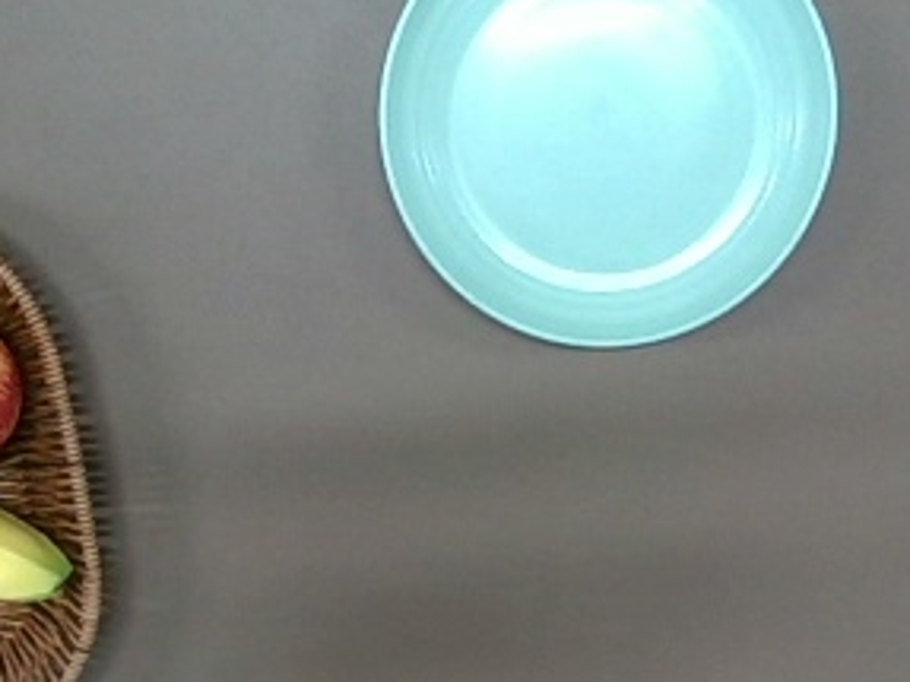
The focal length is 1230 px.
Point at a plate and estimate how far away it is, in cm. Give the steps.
Position in the image: (613, 99)
Endpoints: (382, 112), (838, 112)
Span in pixels = 838 - 382 = 456 px
Real span ≈ 19.9 cm
Distance from the camera = focal length × real span / span in pixels = 1230 × 19.9 / 456 = 53.7 cm
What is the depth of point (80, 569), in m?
0.56
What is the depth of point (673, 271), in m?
0.56
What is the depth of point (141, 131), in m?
0.55
